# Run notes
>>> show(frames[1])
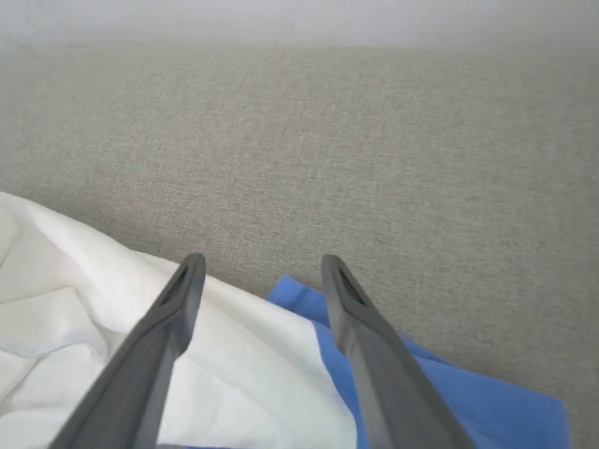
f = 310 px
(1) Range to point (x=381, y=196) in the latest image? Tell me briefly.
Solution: Looks like 225 mm.
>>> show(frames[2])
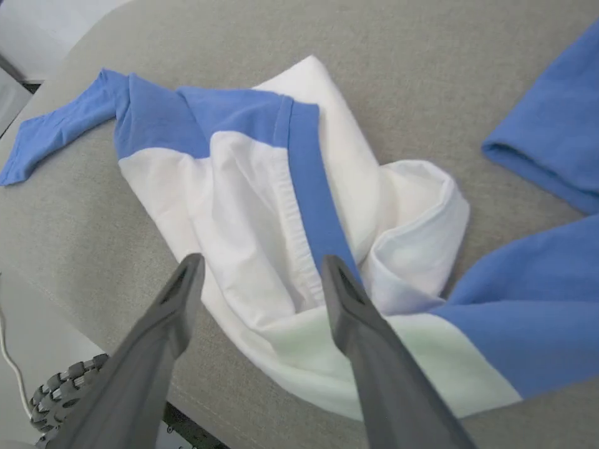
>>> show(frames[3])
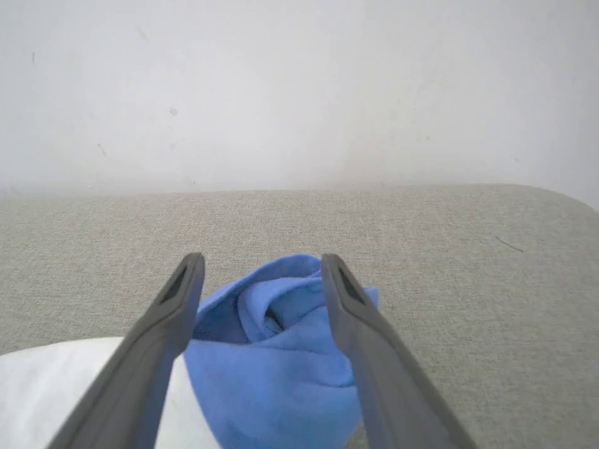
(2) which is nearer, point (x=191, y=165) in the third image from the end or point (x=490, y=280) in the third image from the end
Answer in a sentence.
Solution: Point (x=490, y=280) in the third image from the end is nearer the lens.
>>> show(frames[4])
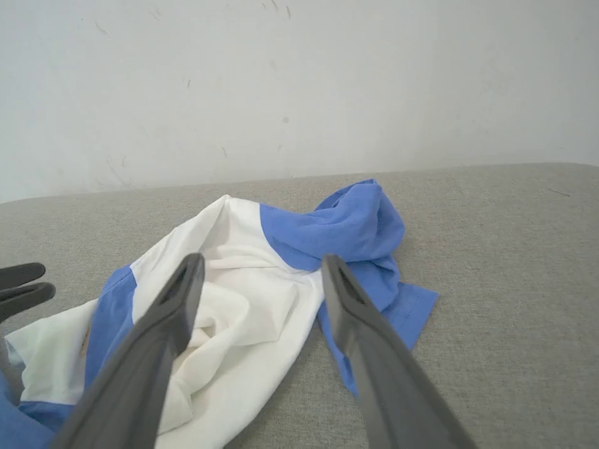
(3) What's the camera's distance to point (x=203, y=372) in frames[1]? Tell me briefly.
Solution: About 173 mm.
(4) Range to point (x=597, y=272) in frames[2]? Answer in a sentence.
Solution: It's 152 mm away.
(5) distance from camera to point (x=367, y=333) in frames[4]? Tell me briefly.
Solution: 80 mm.
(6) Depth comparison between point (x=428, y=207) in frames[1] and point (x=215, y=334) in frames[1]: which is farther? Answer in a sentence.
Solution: It's point (x=428, y=207) in frames[1].
